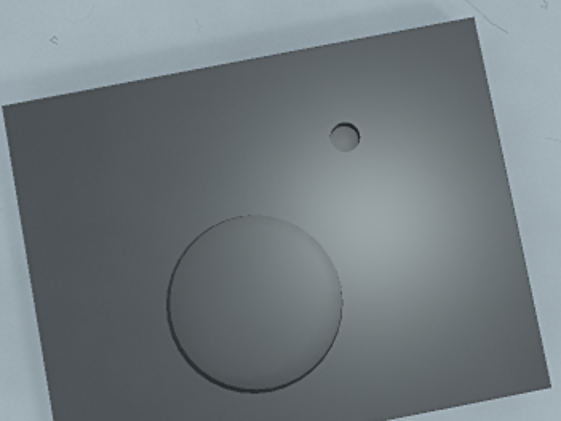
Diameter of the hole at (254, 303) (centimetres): 5.4
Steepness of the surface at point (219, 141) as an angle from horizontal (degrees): 0
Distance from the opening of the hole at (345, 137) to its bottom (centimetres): 1.1
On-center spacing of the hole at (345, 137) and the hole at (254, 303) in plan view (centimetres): 5.9
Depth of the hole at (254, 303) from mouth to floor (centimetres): 0.6
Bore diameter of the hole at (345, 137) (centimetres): 0.9
